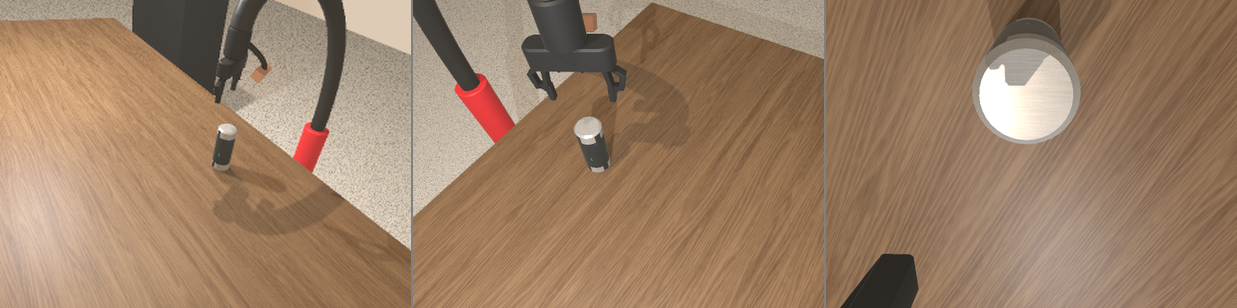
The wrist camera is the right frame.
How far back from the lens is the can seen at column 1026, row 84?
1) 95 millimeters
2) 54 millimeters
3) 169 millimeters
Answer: 3)
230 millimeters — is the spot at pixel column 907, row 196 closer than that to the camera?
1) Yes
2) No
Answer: 2)
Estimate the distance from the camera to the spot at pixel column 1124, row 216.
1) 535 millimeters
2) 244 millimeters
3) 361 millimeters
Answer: 3)
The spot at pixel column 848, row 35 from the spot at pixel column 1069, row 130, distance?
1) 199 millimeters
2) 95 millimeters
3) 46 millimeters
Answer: 1)
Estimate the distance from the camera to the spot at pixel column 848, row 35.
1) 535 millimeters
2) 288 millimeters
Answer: 2)
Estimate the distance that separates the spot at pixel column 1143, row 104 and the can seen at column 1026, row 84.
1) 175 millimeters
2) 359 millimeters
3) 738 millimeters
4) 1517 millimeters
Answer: 1)
